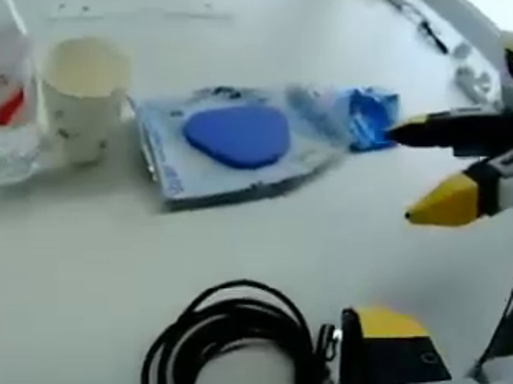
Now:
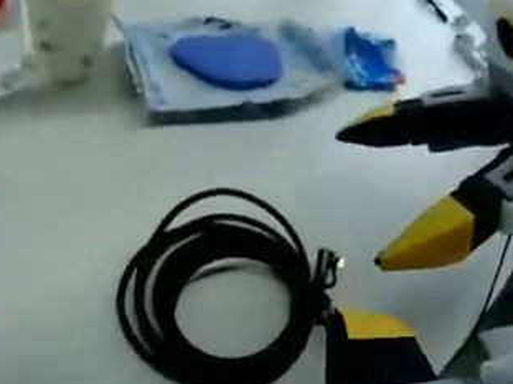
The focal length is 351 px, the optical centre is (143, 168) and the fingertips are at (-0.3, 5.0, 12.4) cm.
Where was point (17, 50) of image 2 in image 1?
[35, 136]
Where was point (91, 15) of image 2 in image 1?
[106, 107]
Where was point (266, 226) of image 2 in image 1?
[277, 308]
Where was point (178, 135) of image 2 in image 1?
[193, 219]
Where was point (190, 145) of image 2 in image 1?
[205, 229]
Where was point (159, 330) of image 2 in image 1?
out of view
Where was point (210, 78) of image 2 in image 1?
[222, 158]
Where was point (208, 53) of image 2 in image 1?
[220, 130]
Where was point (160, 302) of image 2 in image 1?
[180, 379]
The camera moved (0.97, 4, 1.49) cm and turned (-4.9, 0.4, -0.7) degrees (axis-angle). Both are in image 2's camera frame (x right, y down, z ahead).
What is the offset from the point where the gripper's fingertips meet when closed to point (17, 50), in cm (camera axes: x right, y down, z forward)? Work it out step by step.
Match in image 1: (35, 136)
Lens distortion: too large to triangulate
Estimated depth: about 22.7 cm
Right of the camera: about -8.9 cm
Down from the camera: about -8.4 cm
From the fingertips = (right, down, depth) - fingertips = (-8.9, -8.4, 22.7) - (-0.3, 5.0, 12.4) = (-8.6, -13.4, 10.3) cm
If I closed now, would that point be between the fingertips? no
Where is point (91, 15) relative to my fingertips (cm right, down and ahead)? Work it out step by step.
Match in image 1: (106, 107)
Lens distortion: too large to triangulate
Estimated depth: about 21.3 cm
Right of the camera: about -3.4 cm
Down from the camera: about -10.0 cm
From the fingertips = (right, down, depth) - fingertips = (-3.4, -10.0, 21.3) - (-0.3, 5.0, 12.4) = (-3.1, -15.0, 8.9) cm
If I closed now, would that point be between the fingertips? no
